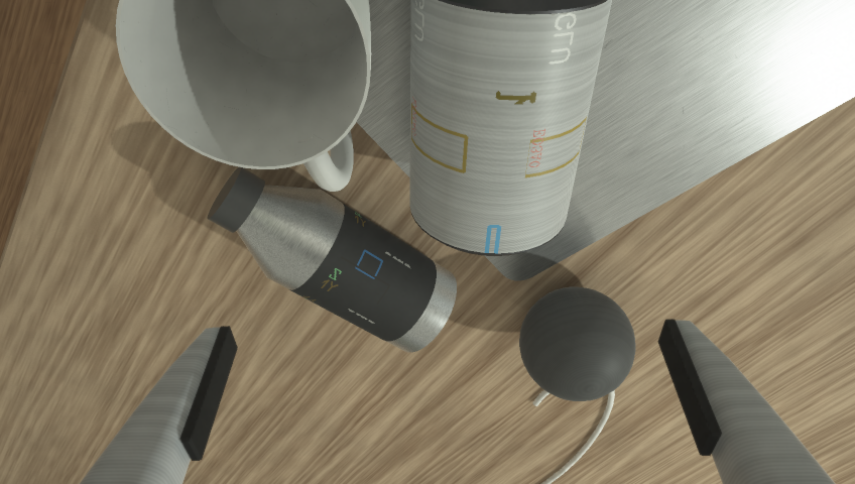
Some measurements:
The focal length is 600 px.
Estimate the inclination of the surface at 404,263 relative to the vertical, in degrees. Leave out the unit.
17

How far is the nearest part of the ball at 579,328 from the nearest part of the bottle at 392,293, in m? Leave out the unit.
0.051

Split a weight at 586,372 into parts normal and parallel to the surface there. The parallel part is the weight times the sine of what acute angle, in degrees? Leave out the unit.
22

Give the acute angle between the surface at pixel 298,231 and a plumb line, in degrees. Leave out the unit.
42

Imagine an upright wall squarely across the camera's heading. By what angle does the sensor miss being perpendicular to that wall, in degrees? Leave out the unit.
39

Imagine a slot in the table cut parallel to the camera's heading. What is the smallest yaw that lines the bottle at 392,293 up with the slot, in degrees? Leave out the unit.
46

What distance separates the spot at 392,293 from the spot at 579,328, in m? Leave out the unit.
0.104

